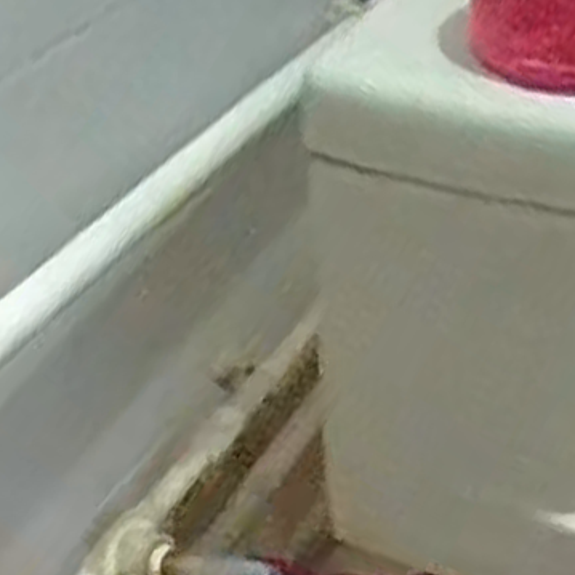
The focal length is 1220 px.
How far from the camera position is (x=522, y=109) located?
0.514 meters

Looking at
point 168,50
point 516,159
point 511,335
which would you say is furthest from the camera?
point 168,50

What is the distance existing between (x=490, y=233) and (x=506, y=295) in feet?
0.120

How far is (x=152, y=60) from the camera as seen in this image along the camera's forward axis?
4.017 ft

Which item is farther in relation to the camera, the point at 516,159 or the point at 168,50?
the point at 168,50

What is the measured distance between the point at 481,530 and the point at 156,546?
0.238m

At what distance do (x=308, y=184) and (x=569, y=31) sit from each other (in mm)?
148

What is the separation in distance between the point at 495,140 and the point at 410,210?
0.197ft

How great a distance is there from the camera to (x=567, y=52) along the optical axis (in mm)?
500

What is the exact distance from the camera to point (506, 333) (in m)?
0.578

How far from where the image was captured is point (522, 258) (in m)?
0.543

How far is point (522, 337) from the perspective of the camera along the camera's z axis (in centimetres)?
57.6

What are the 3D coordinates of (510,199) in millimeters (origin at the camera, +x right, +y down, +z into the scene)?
(96, -38, 523)

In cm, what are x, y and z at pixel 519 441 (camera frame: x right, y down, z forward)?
(11.8, 7.8, 61.0)

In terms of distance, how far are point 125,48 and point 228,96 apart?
13.4 cm

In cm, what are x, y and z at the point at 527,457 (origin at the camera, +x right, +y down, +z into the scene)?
(12.3, 8.7, 61.1)

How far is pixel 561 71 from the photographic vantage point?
0.510 metres

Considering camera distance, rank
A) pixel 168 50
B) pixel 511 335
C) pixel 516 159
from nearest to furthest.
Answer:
pixel 516 159 → pixel 511 335 → pixel 168 50

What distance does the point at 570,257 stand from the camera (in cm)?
53.0

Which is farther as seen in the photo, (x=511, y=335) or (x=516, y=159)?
(x=511, y=335)

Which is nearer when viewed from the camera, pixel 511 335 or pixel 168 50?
pixel 511 335

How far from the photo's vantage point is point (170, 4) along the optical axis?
117.2 cm

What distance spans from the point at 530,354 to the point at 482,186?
3.89 inches
